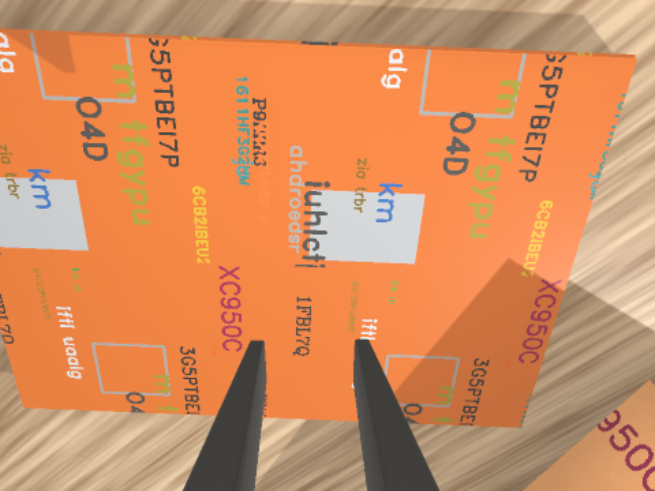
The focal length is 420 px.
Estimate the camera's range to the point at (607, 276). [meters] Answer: About 0.178 meters.
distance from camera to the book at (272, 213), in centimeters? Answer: About 15.2 centimeters.
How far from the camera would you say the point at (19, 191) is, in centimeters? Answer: About 14.6 centimeters.
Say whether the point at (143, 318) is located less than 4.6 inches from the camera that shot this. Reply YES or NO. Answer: NO.
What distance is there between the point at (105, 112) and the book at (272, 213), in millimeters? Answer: About 64 millimeters.
